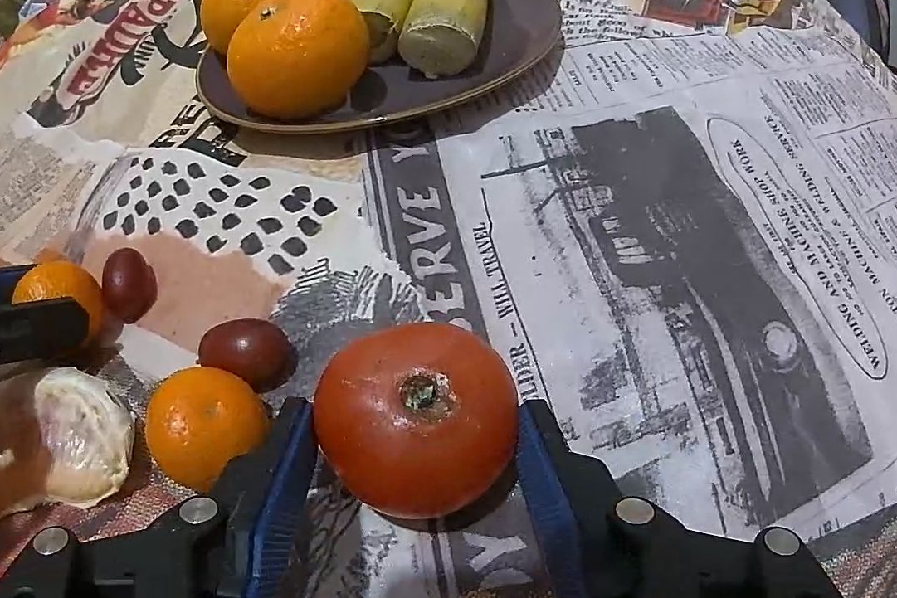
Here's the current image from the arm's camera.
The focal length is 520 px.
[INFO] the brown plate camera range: 22.6 centimetres
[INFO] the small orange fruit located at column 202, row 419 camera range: 11.9 centimetres
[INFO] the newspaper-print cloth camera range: 16.2 centimetres
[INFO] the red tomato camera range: 10.4 centimetres
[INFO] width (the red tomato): 4.5 centimetres
